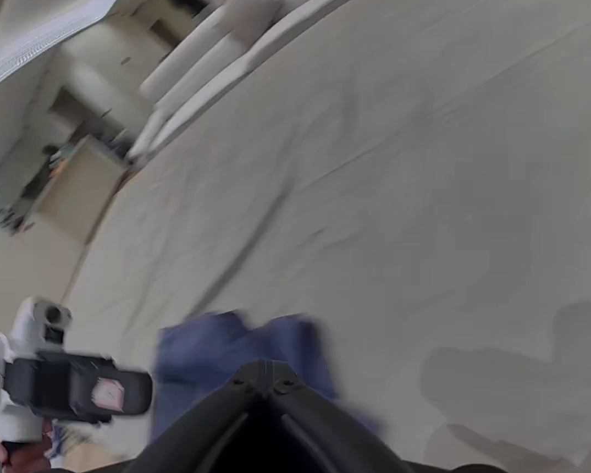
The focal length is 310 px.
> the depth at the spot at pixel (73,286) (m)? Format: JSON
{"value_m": 1.101}
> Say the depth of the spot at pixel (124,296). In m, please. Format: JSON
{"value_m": 0.623}
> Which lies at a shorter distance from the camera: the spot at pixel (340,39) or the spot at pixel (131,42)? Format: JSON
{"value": "spot at pixel (340,39)"}
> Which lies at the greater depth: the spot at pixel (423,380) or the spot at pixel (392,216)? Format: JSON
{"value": "spot at pixel (392,216)"}
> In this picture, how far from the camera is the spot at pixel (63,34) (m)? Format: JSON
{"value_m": 3.368}
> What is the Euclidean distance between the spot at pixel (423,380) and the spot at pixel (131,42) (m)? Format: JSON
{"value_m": 7.113}
